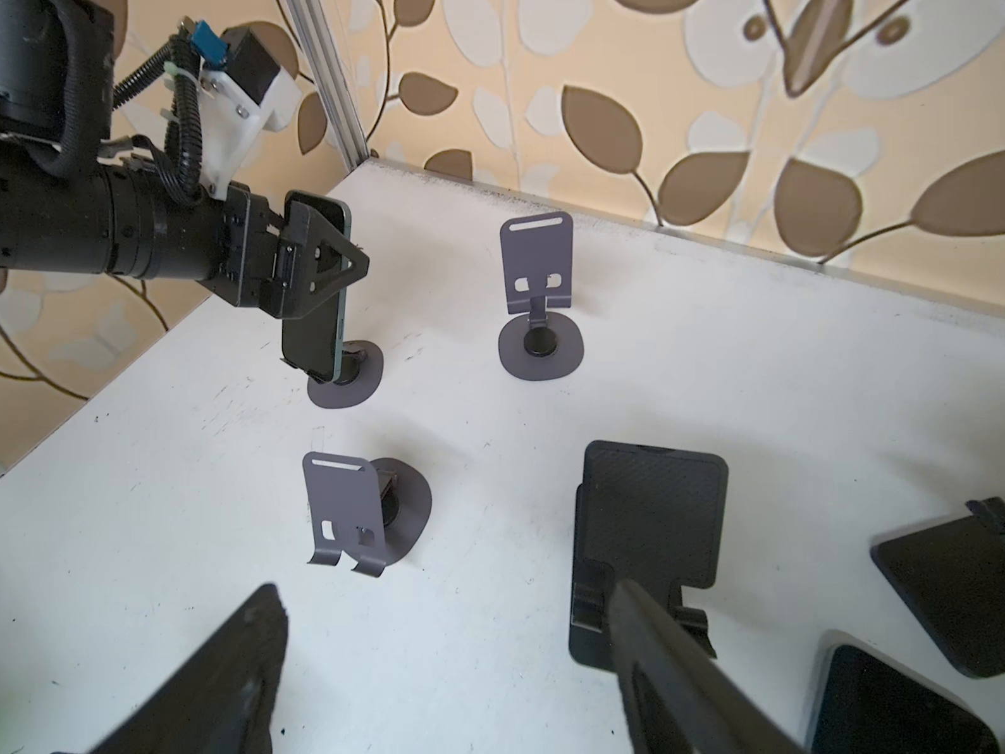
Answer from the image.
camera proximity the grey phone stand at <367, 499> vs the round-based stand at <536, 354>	the grey phone stand
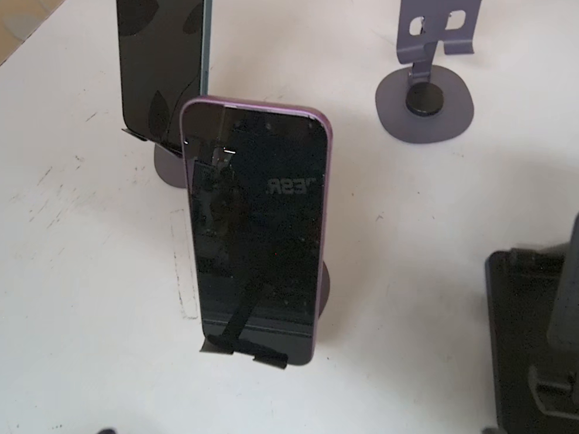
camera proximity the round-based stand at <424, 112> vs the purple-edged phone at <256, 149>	the purple-edged phone
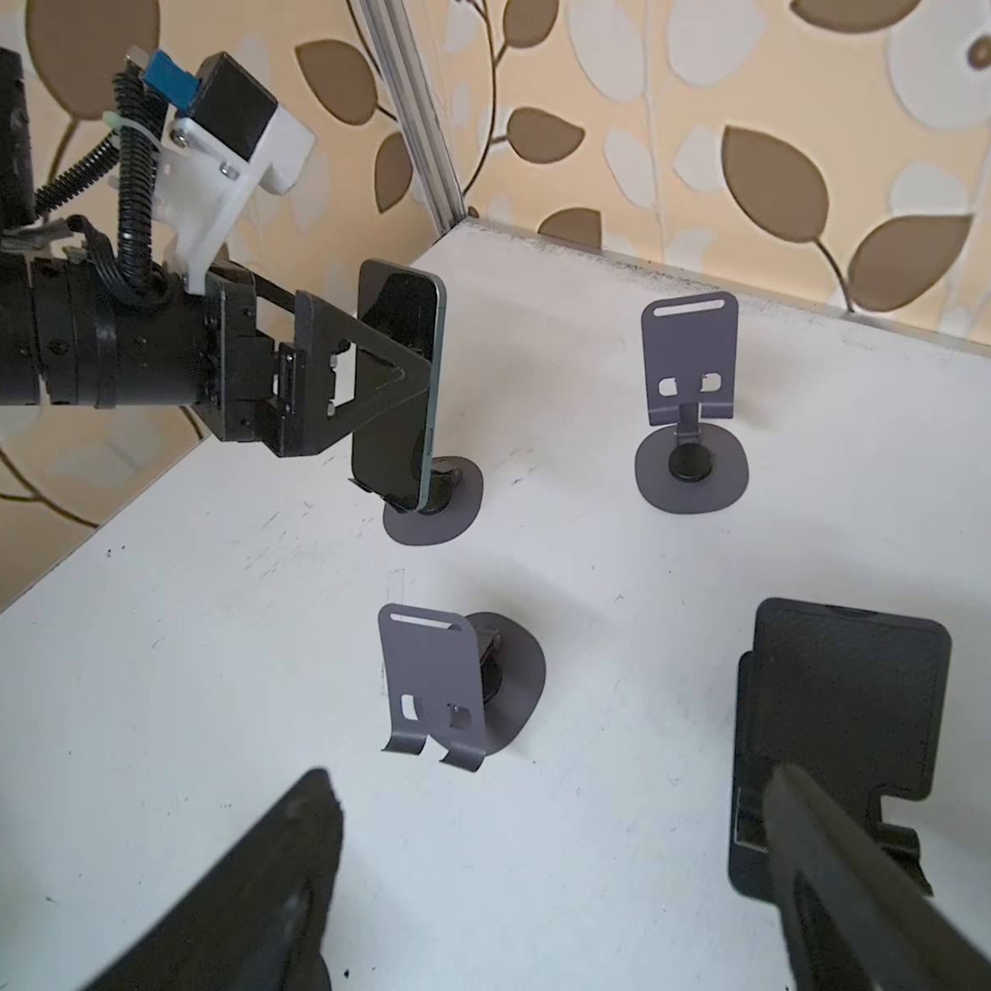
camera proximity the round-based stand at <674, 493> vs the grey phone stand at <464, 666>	the grey phone stand
